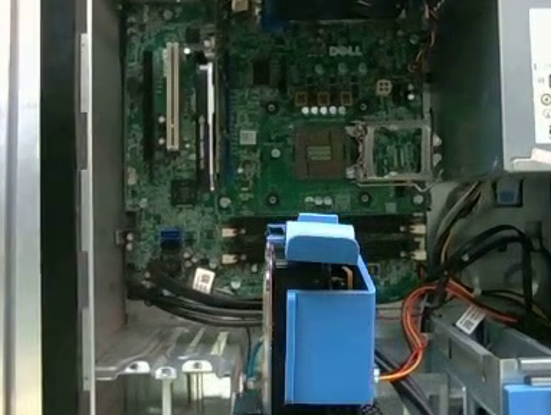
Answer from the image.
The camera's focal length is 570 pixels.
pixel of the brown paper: can't see any brown paper
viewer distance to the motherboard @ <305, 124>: 46.4 cm
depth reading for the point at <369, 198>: 46.4 cm
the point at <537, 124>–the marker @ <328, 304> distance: not visible
